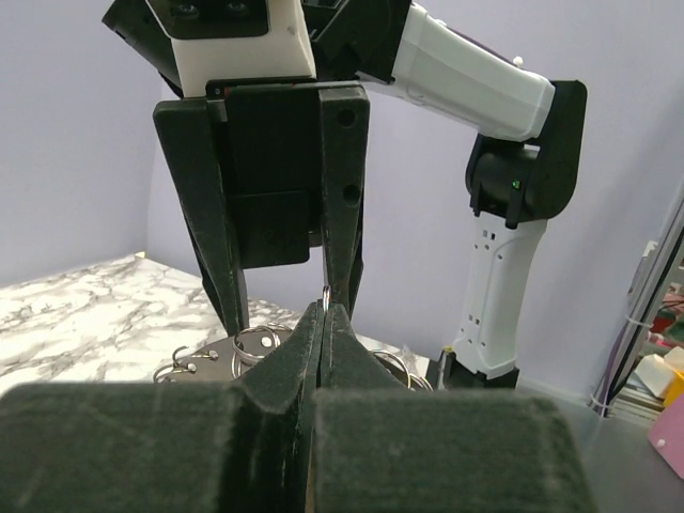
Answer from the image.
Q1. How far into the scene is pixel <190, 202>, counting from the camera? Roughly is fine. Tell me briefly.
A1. The estimated depth of pixel <190, 202> from the camera is 18 cm.

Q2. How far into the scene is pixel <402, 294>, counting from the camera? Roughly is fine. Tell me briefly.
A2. The estimated depth of pixel <402, 294> from the camera is 87 cm.

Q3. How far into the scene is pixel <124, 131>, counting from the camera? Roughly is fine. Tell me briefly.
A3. The estimated depth of pixel <124, 131> from the camera is 85 cm.

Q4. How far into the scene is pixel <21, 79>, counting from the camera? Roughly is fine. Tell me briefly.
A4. The estimated depth of pixel <21, 79> from the camera is 64 cm.

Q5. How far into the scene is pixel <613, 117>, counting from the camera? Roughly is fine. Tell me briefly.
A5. The estimated depth of pixel <613, 117> from the camera is 69 cm.

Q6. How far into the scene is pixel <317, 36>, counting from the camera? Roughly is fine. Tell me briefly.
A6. The estimated depth of pixel <317, 36> from the camera is 24 cm.

